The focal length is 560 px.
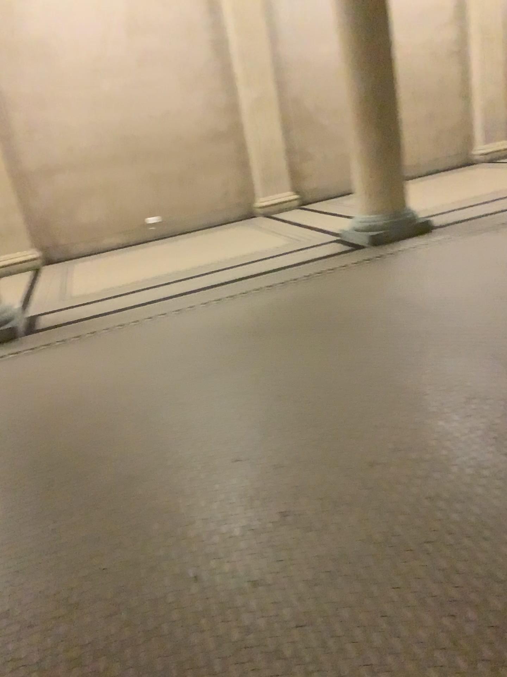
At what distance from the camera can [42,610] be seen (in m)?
1.88

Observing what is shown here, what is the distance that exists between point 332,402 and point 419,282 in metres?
1.92

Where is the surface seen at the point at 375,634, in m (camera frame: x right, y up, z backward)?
(0.34, -0.84, -1.57)

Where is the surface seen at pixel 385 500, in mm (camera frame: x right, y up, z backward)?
(494, -624, -2084)

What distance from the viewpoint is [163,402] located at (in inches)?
128

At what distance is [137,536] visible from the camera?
7.04ft

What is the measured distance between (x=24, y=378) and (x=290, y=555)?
9.20 ft

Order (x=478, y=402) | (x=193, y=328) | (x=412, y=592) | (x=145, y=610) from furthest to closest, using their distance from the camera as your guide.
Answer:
(x=193, y=328) → (x=478, y=402) → (x=145, y=610) → (x=412, y=592)

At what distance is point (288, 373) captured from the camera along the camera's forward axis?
10.8 feet

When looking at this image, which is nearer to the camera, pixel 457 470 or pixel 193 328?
pixel 457 470

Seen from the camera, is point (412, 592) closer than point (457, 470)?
Yes

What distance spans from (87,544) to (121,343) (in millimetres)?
2374

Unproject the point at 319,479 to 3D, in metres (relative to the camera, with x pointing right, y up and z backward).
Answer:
(0.27, -0.60, -2.28)

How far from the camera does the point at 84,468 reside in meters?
2.70

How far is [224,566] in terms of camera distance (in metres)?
1.91

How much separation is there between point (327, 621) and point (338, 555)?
265 millimetres

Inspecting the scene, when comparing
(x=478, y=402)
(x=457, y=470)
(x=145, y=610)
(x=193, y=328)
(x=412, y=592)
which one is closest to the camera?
(x=412, y=592)

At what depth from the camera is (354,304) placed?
4.22 meters

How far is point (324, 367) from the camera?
10.7 feet

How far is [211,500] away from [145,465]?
481 millimetres

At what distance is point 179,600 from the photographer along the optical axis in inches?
71.3

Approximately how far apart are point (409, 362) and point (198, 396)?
1.20 meters
